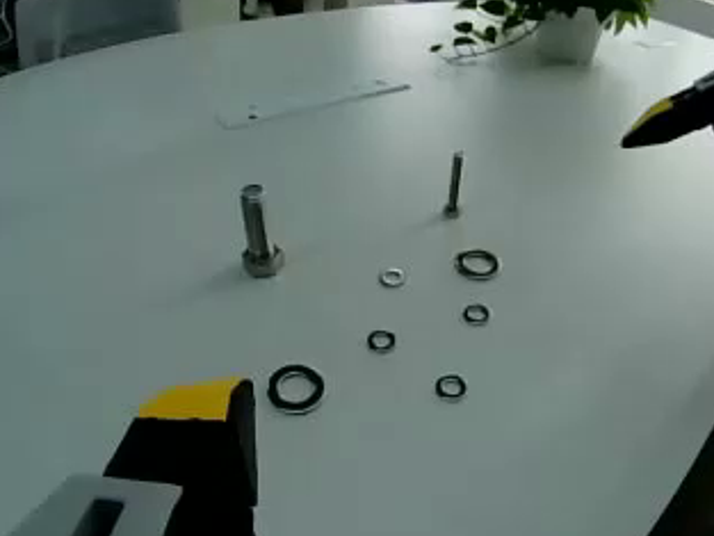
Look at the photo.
Measured from the camera, the surface at (594, 400) is 251 mm away.
A straight line from the surface at (594, 400) to the surface at (439, 370) would be 93 mm long.
Measured in 3D, the distance from the surface at (557, 448) to the surface at (167, 103) is 596 mm.
